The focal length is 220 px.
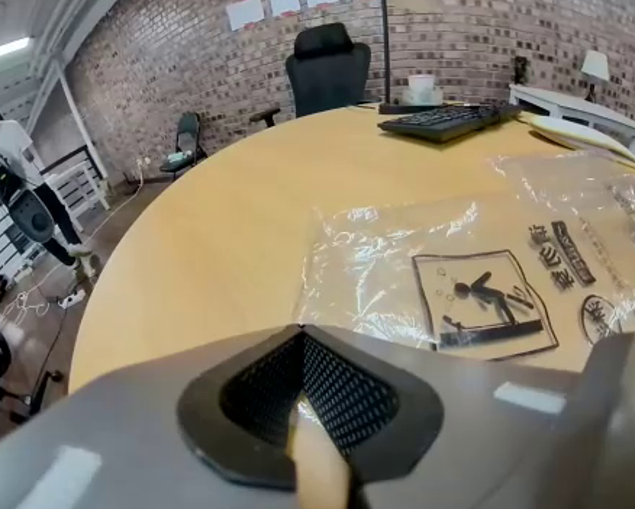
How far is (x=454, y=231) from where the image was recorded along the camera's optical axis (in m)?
0.153

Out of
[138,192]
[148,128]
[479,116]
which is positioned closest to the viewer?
[479,116]

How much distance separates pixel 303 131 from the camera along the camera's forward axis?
0.437 m

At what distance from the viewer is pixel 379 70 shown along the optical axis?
1197 mm

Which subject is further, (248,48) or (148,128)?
(148,128)

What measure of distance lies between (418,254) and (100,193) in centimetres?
380.2

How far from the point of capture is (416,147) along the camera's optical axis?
11.22 inches

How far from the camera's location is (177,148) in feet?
6.287

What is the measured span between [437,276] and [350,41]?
137.4 centimetres

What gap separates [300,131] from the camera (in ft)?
1.450

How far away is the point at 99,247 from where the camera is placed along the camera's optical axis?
1.636m

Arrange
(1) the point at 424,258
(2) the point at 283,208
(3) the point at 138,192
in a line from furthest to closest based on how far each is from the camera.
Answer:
(3) the point at 138,192
(2) the point at 283,208
(1) the point at 424,258

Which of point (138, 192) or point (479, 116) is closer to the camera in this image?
point (479, 116)

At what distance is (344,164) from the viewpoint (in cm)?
27.3

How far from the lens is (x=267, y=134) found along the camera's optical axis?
477 mm

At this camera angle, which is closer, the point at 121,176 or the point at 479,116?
the point at 479,116

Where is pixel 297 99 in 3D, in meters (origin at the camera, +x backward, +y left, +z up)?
(-1.150, 0.108, 0.965)

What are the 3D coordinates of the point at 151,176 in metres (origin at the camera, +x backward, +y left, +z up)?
(-2.549, 2.442, 1.098)

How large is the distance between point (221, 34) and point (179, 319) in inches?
86.53

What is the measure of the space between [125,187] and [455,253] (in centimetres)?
427.3

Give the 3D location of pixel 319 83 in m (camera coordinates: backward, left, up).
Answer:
(-1.061, -0.031, 1.010)

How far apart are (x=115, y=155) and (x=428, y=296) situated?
14.195 ft

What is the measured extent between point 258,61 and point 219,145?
0.967 metres
